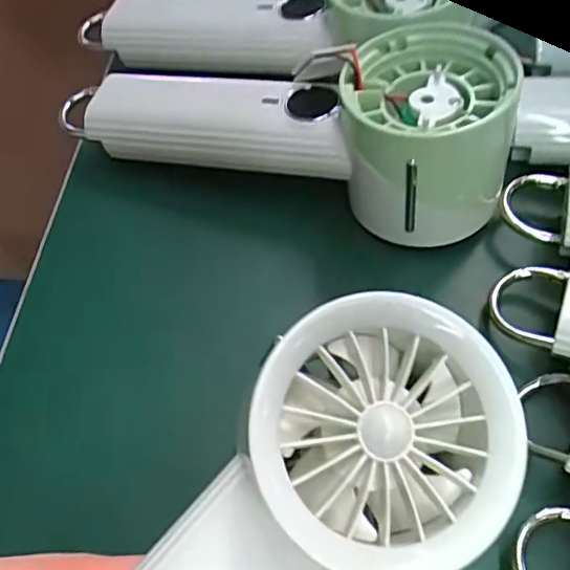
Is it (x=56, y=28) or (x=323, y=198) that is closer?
(x=323, y=198)

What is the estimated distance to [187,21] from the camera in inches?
11.37

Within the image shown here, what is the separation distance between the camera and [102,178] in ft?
0.914

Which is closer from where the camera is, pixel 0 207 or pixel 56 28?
pixel 56 28

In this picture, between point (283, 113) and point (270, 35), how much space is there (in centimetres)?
5.8

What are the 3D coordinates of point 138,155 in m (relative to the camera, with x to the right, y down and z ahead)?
(-0.065, -0.058, 0.266)

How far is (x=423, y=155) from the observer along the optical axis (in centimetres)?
19.9

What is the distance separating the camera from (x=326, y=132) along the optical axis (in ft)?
0.756

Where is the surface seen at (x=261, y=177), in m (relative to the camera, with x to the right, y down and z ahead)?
(-0.010, -0.046, 0.254)

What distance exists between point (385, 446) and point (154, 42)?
238 millimetres

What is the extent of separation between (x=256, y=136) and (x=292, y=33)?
0.060 metres

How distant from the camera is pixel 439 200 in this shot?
0.220 meters

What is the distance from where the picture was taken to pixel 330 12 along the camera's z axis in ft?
0.821

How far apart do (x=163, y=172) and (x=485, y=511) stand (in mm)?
195

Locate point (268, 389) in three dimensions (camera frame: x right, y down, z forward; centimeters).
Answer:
(-0.4, 2.4, 13.4)

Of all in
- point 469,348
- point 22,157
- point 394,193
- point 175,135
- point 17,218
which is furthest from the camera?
point 17,218

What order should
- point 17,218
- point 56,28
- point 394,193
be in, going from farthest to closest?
point 17,218
point 56,28
point 394,193

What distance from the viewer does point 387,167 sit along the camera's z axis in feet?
0.689

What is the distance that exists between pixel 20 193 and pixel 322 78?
1.848 ft

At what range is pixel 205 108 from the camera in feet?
0.788

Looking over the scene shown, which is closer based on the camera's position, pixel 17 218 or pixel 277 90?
pixel 277 90

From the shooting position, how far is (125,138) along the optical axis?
26.0 cm

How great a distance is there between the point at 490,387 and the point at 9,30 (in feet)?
1.532
